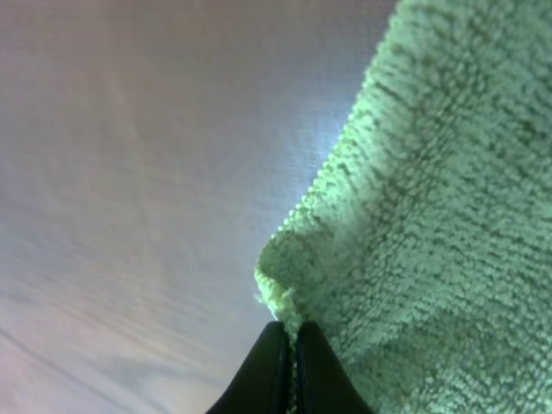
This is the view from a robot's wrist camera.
Which sits in front relative to the camera, the point at (x=262, y=171) or the point at (x=84, y=328)?
the point at (x=262, y=171)
For the point at (x=232, y=361) and the point at (x=500, y=393), how much farther from the camera is the first, in centimetres?
about 6.3 cm
The point at (x=36, y=77) or the point at (x=60, y=380): which one is farther away from the camera?
the point at (x=60, y=380)
the point at (x=175, y=332) further than 40 cm from cam
nope
